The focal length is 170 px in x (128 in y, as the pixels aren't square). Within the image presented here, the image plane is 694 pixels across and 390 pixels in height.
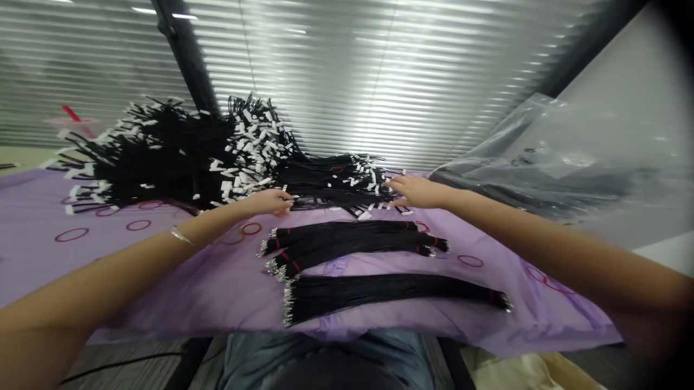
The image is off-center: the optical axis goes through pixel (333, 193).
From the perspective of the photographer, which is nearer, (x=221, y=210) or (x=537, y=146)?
(x=221, y=210)

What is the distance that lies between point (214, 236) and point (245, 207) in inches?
2.61

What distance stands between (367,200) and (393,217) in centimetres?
8.8

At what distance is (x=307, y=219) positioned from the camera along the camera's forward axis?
1.287 feet

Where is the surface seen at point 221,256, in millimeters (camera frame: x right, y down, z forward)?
(-187, 139, 285)

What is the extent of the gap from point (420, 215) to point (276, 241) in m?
0.346

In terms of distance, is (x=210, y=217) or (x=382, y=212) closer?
(x=210, y=217)

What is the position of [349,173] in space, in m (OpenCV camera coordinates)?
(0.050, -0.087, 0.533)

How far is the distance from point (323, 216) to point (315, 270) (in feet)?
0.524

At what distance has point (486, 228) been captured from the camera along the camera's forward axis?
244mm

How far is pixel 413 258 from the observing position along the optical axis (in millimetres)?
315

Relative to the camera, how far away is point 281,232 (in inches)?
12.80

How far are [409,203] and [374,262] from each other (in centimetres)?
16.2

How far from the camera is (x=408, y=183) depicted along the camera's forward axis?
350mm

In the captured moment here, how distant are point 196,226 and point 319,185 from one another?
31.8cm

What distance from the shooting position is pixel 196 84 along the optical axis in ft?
1.645

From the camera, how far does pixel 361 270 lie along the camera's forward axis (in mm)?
285

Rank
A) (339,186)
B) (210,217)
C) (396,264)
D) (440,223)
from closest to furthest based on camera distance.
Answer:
(210,217)
(396,264)
(440,223)
(339,186)

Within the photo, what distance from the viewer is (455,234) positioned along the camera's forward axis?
37.8cm

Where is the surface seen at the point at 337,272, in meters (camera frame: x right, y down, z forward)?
(0.007, 0.165, 0.270)

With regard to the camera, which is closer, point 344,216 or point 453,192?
point 453,192

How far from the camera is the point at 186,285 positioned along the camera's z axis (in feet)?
0.785

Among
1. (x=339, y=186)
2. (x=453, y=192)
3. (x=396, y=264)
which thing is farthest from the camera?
(x=339, y=186)
